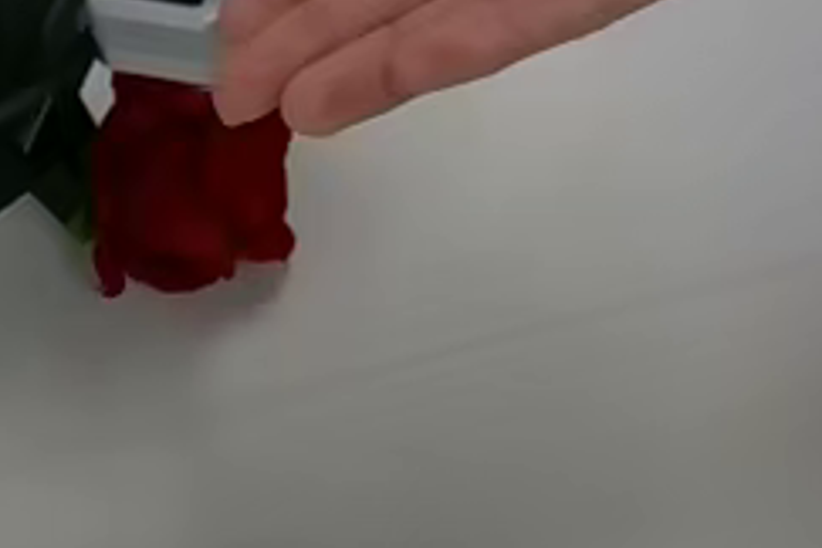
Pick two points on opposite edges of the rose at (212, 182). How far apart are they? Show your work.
Physical size ≈ 6.5 cm
Endpoints: (91, 186), (284, 180)
Size in the image = √((284 − 91)² + (186 − 180)²) = 193 px
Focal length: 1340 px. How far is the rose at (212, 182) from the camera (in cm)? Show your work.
Depth = focal length × physical size / size in the image = 1340 × 6.5 / 193 = 45.1 cm
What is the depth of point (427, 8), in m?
0.301
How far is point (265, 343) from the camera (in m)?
0.459
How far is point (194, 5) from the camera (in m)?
0.362
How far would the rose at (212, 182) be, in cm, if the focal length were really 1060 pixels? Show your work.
Depth = focal length × physical size / size in the image = 1060 × 6.5 / 193 = 35.7 cm
